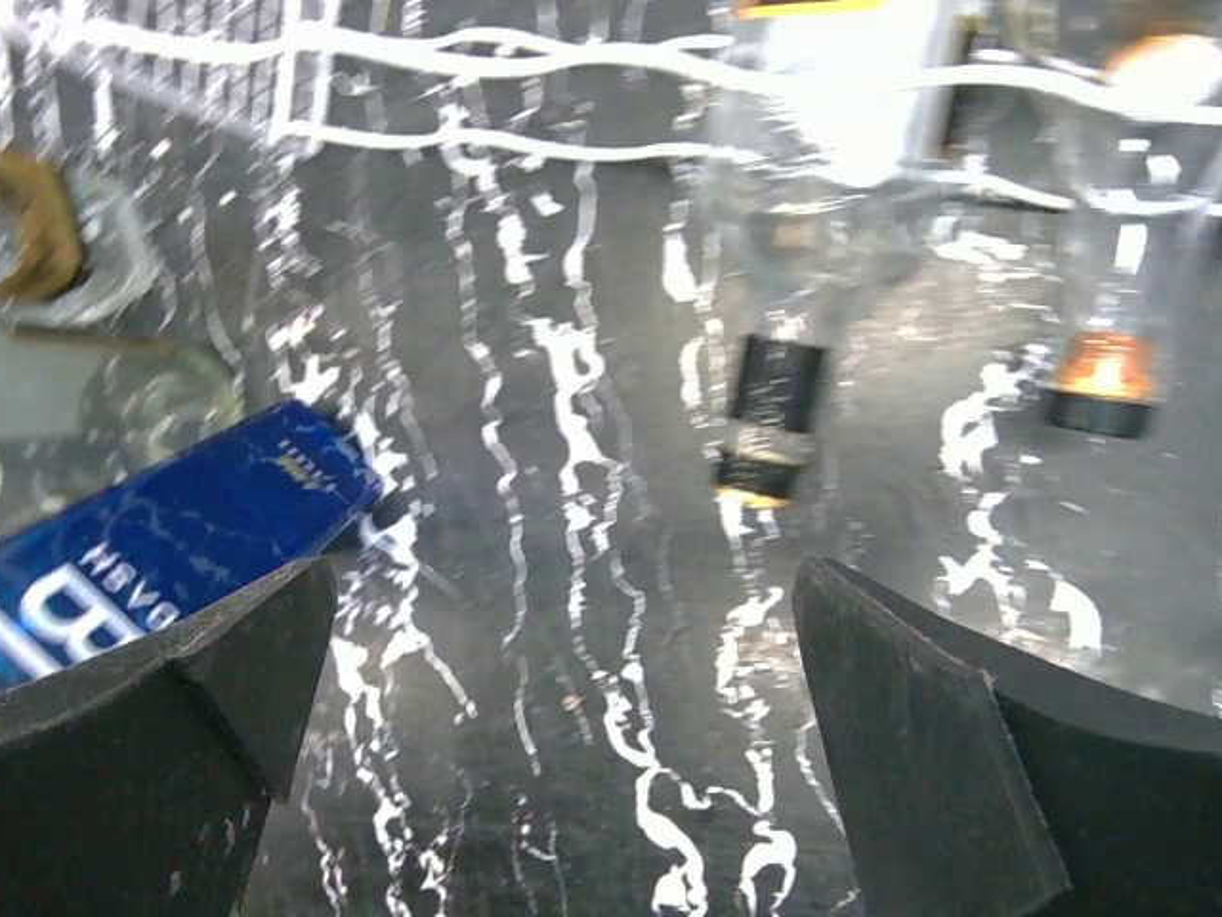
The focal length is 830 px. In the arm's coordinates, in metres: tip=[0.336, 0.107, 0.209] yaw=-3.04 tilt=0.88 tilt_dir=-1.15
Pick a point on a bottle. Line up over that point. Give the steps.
Bottle: at (821, 201)
Where the gripper would land: (733, 490)
Offset right in the picture ≈ 0.034 m
Offset up in the picture ≈ 0.109 m
Picture right, in the arm's axes = (cos(yaw), sin(yaw)) = (cos(-3.04), sin(-3.04)) = (-0.995, -0.101)
Picture up, in the arm's axes = (-sin(yaw), cos(yaw)) = (0.101, -0.995)
Move = offset right × picture right + offset up × picture up = 0.034 × (-0.995, -0.101) + 0.109 × (0.101, -0.995) = (-0.023, -0.112) m
Target = tip + move = (0.336, 0.107) + (-0.023, -0.112) = (0.313, -0.005) m
Distance to move = √((-0.023)² + (-0.112)²) = 0.114 m
Already lined up (within 0.02 m)? 0.114 ≥ 0.02, so no
